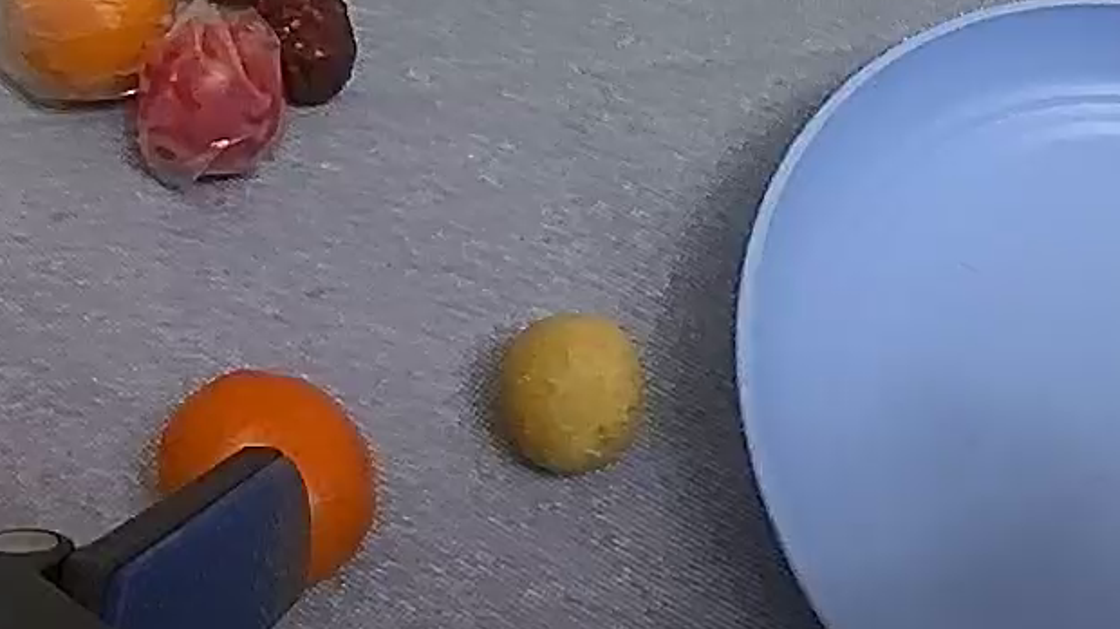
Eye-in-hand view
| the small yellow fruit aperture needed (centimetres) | 2.8 |
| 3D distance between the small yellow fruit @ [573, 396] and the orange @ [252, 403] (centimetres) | 5.7 |
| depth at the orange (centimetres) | 20.8 |
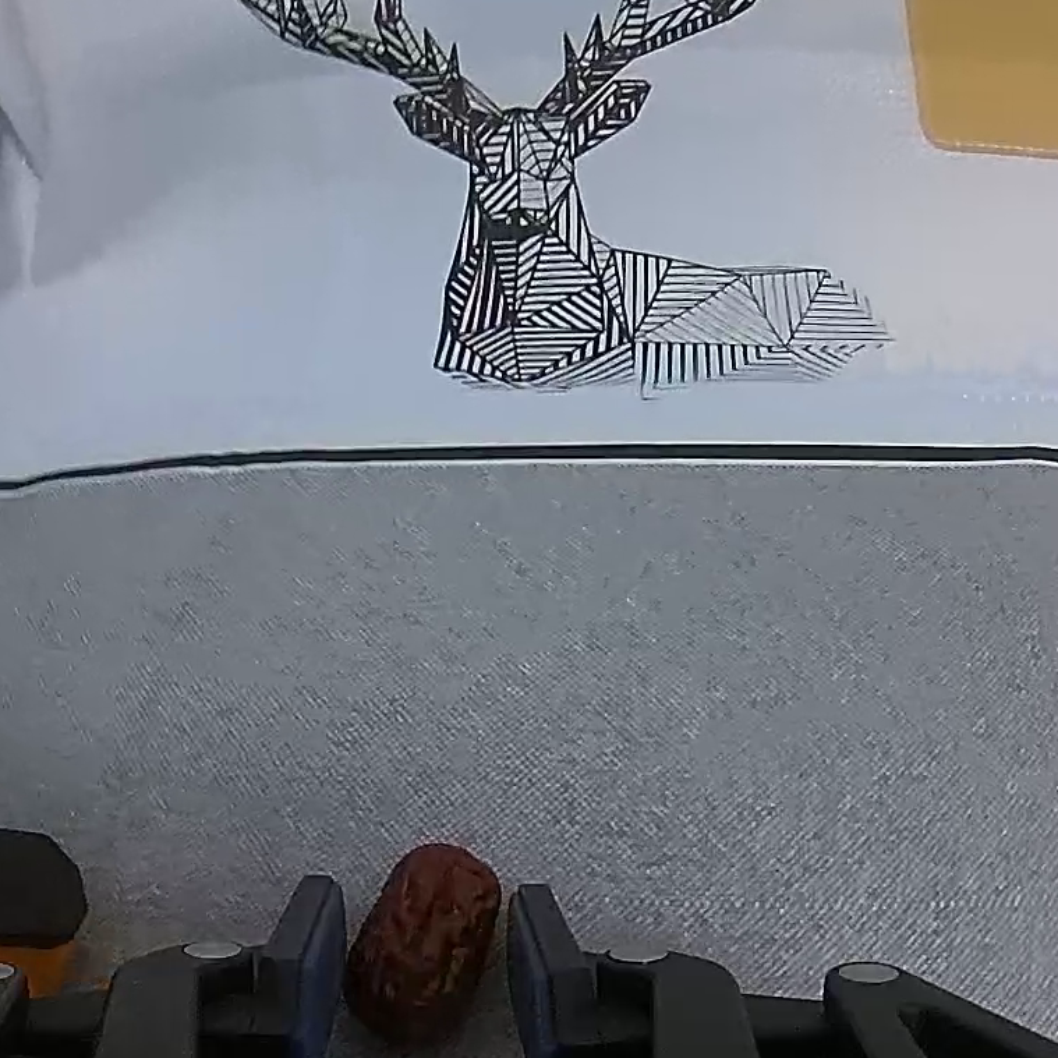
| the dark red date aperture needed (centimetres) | 2.1 |
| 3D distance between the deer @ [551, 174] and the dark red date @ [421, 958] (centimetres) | 24.3 |
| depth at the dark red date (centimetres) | 15.5 |
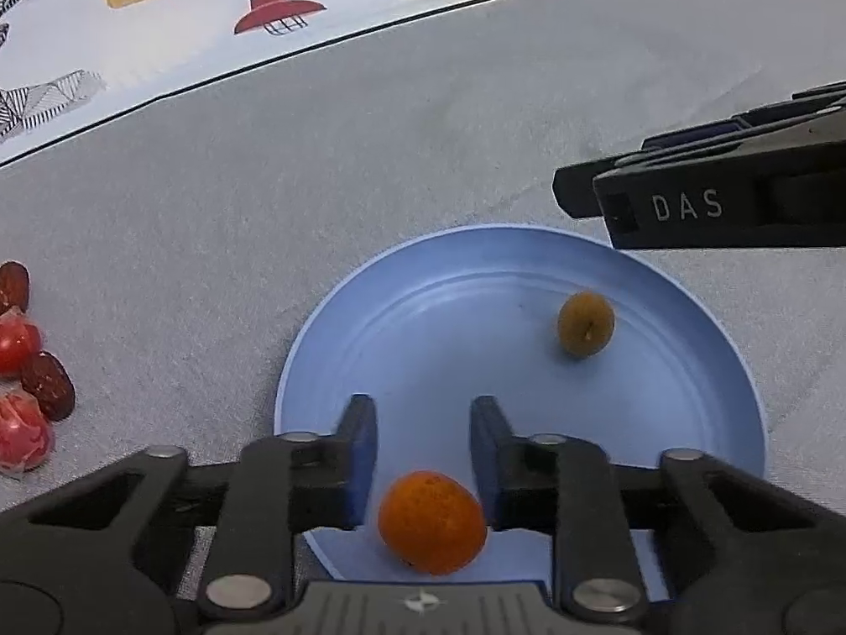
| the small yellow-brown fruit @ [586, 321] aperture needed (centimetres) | 2.6 |
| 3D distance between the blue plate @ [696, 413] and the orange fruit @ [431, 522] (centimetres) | 13.4 |
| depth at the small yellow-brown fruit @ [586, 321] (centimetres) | 26.6 |
